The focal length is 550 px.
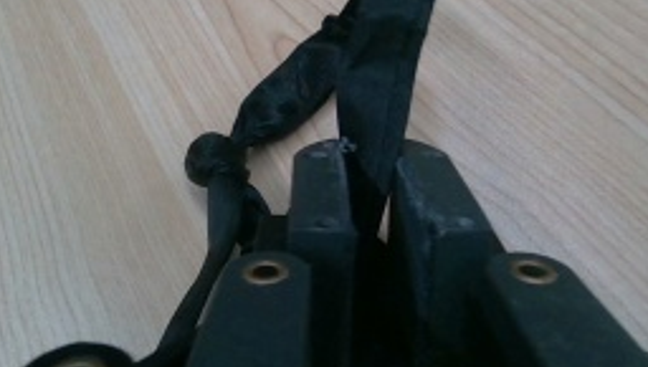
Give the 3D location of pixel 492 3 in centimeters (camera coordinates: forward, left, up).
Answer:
(15.2, -4.7, 5.1)

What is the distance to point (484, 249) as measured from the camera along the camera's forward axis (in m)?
0.077

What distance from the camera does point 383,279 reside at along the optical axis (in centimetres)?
9.2

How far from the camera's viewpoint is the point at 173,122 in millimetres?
151

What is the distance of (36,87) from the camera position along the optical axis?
0.169 m

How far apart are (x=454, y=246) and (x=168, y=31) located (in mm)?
128

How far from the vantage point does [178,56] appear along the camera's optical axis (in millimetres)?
164

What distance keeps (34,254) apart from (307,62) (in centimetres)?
8.4

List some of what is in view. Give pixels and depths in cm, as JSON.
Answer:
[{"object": "knot", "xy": [211, 158], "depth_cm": 12.9}]

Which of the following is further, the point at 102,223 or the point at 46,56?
the point at 46,56

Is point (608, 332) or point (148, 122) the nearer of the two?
point (608, 332)

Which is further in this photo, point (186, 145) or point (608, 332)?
point (186, 145)

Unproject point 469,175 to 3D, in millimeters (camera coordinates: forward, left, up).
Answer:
(128, -34, 2)

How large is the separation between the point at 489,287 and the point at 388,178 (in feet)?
0.100

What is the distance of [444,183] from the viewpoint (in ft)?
0.290

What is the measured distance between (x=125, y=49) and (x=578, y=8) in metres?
0.133

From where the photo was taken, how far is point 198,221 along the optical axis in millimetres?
134

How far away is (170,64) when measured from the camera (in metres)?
0.163
